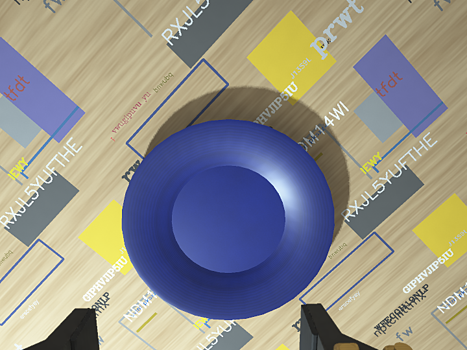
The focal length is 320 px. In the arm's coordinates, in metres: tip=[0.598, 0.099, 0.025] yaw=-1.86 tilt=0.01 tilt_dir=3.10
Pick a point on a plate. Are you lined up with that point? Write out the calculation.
Plate: at (227, 220)
Going straight down, the gripper lands at: (212, 213)
Gap right in the picture: about 0.011 m
Gap up in the picture: about -0.005 m
Picture right, in the arm's axes = (cos(yaw), sin(yaw)) = (cos(-1.86), sin(-1.86)) = (-0.285, -0.958)
Picture up, in the arm's axes = (-sin(yaw), cos(yaw)) = (0.958, -0.285)
Move = gap right * picture right + gap up * picture up = 0.011 * (-0.285, -0.958) + (-0.005) * (0.958, -0.285) = (-0.008, -0.009) m
Target = tip + move = (0.598, 0.099) + (-0.008, -0.009) = (0.590, 0.090) m
Length of the move = sqrt((-0.008)^2 + (-0.009)^2) = 0.012 m
Lined up (within 0.02 m)? 0.012 < 0.02, so yes
